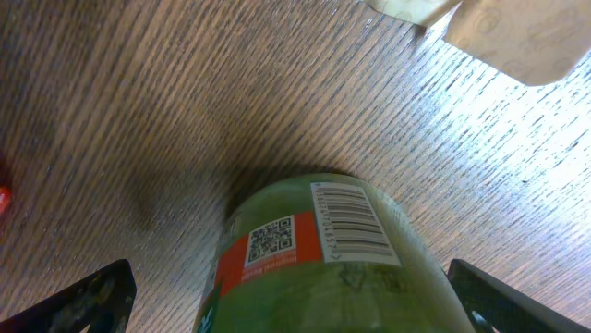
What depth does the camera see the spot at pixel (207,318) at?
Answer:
62 millimetres
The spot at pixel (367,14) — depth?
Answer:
78 millimetres
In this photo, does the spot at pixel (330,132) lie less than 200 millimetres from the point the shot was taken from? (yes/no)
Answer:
yes
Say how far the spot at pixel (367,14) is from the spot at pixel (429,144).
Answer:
44 millimetres
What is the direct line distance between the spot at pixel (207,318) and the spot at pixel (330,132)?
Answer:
59 millimetres
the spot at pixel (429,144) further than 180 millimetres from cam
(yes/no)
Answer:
no
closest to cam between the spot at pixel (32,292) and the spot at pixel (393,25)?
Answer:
the spot at pixel (393,25)
